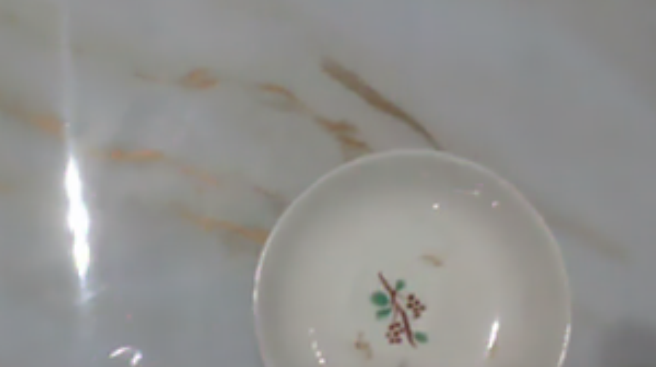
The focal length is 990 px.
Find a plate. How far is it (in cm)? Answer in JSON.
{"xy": [414, 296], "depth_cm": 32.8}
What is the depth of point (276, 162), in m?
0.34
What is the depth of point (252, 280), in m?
0.33
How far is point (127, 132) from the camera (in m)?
0.33
